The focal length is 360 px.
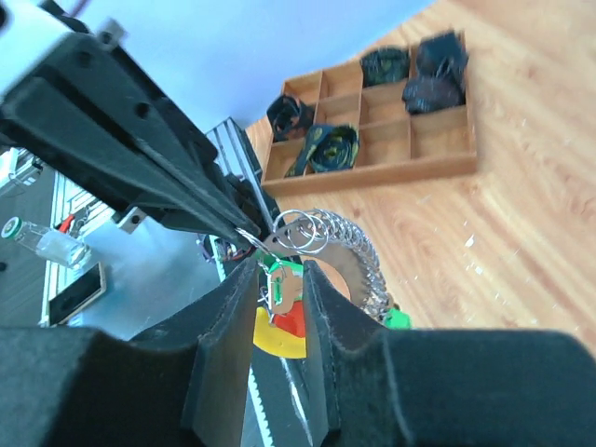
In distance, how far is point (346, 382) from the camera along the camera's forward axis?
5.1cm

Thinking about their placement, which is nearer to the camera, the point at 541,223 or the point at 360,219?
the point at 541,223

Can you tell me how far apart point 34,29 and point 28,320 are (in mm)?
2674

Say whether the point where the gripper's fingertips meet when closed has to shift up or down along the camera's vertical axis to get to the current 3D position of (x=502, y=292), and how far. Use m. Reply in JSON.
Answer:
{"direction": "down", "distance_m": 0.069}

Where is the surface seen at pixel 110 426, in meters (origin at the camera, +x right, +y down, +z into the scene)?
(-0.020, 0.023, 0.039)

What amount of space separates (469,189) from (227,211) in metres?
0.452

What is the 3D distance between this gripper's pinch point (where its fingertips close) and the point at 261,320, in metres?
0.076

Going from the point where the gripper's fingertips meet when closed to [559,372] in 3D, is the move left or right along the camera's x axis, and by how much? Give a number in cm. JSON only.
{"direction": "right", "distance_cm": 3.0}

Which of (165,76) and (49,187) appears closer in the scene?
(165,76)

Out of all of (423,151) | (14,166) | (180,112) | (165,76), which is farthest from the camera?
(14,166)

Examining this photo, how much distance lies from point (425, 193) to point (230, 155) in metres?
0.426

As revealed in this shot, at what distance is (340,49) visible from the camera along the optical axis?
2.672 ft

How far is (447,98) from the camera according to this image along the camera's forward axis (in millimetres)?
532

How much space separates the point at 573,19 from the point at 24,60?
0.746 metres

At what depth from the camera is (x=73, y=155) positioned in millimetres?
164

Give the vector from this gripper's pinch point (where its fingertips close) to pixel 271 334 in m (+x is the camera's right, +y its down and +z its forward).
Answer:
(-0.008, 0.049, 0.070)

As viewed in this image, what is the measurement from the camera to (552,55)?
56.2cm

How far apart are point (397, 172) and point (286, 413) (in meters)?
0.379

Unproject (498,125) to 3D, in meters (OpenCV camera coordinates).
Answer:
(0.310, -0.146, 0.548)

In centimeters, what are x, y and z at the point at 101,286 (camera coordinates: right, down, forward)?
(-41.1, 13.8, 76.2)

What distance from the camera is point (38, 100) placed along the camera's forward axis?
156 millimetres

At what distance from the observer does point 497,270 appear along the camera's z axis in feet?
1.499

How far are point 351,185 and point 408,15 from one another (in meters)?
0.478

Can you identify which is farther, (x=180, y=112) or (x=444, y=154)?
(x=444, y=154)

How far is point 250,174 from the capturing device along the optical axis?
733 mm

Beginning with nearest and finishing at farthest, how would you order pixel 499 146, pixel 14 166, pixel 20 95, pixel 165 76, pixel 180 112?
pixel 20 95 → pixel 180 112 → pixel 499 146 → pixel 165 76 → pixel 14 166

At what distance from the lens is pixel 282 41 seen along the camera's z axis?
758 millimetres
